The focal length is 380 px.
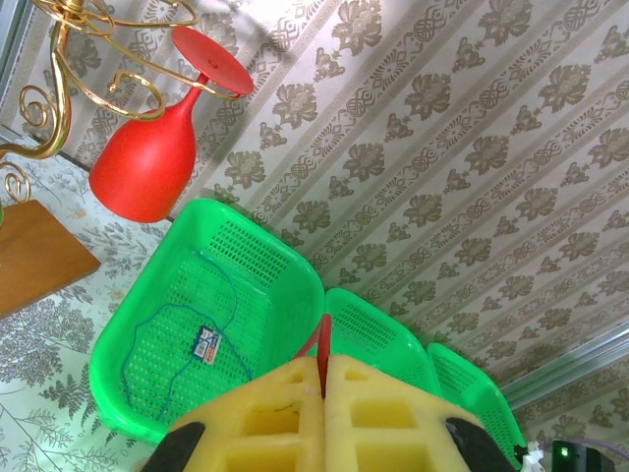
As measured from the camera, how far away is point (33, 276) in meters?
0.430

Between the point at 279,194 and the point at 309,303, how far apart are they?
0.623ft

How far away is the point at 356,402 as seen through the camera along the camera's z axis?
0.071m

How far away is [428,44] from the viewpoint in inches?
20.39

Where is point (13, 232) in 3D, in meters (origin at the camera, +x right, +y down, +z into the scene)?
(-0.358, -0.005, 0.445)

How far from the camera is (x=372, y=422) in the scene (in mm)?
74

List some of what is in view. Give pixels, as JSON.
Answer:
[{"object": "red cable", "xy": [324, 339]}]

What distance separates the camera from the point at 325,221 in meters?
0.684

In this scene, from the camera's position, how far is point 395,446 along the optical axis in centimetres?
5.9

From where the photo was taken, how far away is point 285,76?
1.782ft

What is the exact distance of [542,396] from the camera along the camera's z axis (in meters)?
0.910

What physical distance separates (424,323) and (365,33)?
0.583 metres

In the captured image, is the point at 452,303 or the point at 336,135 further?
the point at 452,303

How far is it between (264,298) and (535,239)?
0.507 meters

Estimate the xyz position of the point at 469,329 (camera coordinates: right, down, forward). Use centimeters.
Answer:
(33.4, 20.6, 84.1)

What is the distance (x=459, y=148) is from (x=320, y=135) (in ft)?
0.723

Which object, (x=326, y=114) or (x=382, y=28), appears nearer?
(x=382, y=28)

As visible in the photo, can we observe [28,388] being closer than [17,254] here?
Yes
